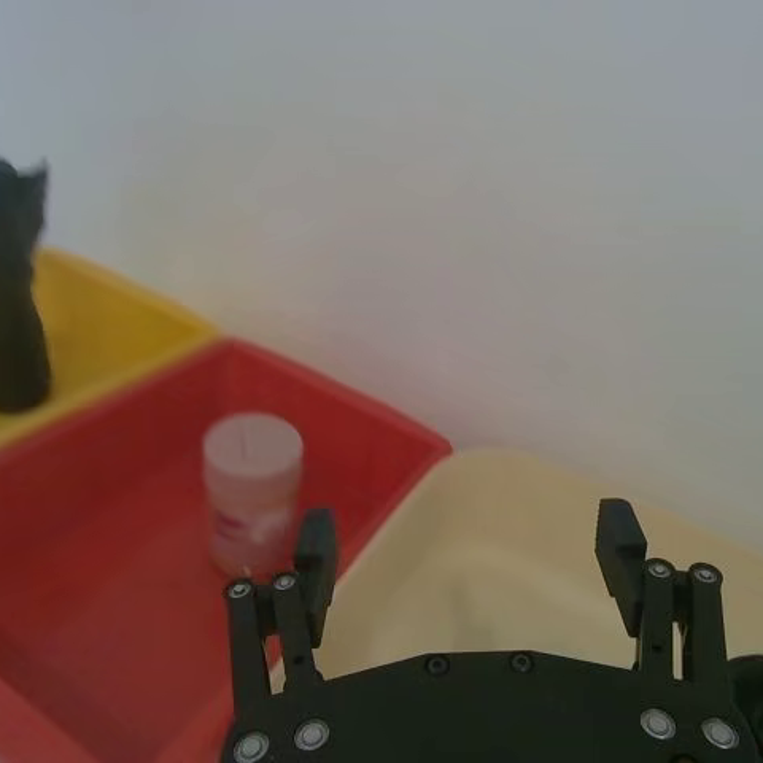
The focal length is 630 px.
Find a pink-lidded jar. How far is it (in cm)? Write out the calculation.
Position in the image: (251, 449)
Opposite edges: (207, 494), (298, 494)
Span in pixels = 298 − 207 = 91 px
Actual span ≈ 4.5 cm
Depth = focal length × actual span / span in pixels = 630 × 4.5 / 91 = 31.2 cm
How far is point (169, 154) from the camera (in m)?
0.471
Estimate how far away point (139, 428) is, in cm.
36.8
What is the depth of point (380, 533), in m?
0.306
